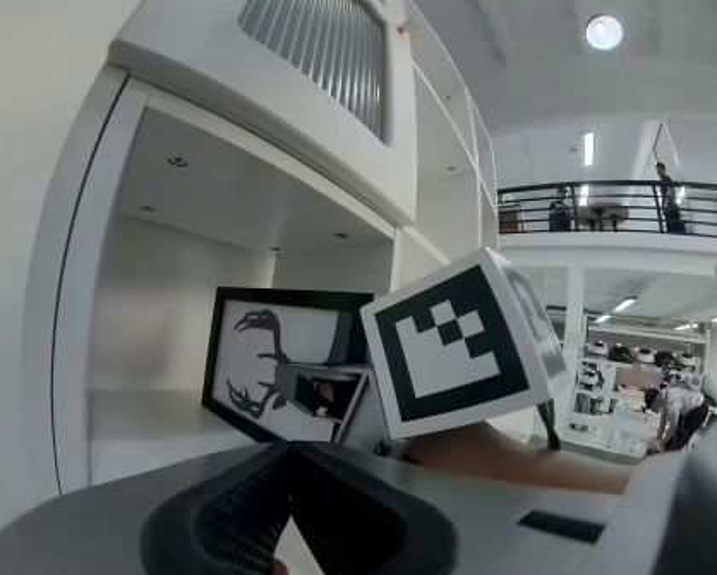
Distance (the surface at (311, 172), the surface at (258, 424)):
0.23 metres.
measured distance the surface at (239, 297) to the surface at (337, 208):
0.13 metres.
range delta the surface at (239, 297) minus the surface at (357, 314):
0.05 metres.
